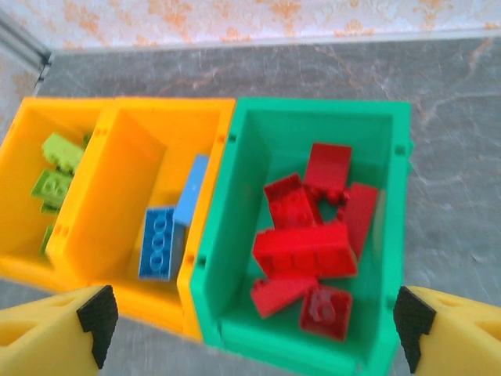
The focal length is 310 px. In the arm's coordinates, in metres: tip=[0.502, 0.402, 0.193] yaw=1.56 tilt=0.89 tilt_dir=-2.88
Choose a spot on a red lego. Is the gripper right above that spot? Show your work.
Red lego: at (326, 311)
Going straight down, the gripper lands at: (316, 306)
Offset right in the image ≈ 0.006 m
Offset up in the image ≈ -0.003 m
Image right, in the arm's axes = (cos(yaw), sin(yaw)) = (cos(1.56), sin(1.56)) = (0.011, 1.000)
Image up, in the arm's axes = (-sin(yaw), cos(yaw)) = (-1.000, 0.011)
Move = offset right × image right + offset up × image up = 0.006 × (0.011, 1.000) + (-0.003) × (-1.000, 0.011) = (0.003, 0.006) m
Target = tip + move = (0.502, 0.402) + (0.003, 0.006) = (0.505, 0.408) m
Length of the move = √(0.003² + 0.006²) = 0.007 m
Lined up (within 0.02 m)? 0.007 < 0.02, so yes
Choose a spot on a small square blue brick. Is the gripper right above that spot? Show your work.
Small square blue brick: at (185, 209)
Going straight down, the gripper lands at: (316, 306)
Offset right in the image ≈ -0.104 m
Offset up in the image ≈ 0.079 m
Image right, in the arm's axes = (cos(yaw), sin(yaw)) = (cos(1.56), sin(1.56)) = (0.011, 1.000)
Image up, in the arm's axes = (-sin(yaw), cos(yaw)) = (-1.000, 0.011)
Move = offset right × image right + offset up × image up = -0.104 × (0.011, 1.000) + 0.079 × (-1.000, 0.011) = (-0.080, -0.103) m
Target = tip + move = (0.502, 0.402) + (-0.080, -0.103) = (0.422, 0.299) m
Length of the move = √((-0.080)² + (-0.103)²) = 0.130 m
Lined up (within 0.02 m)? 0.130 ≥ 0.02, so no
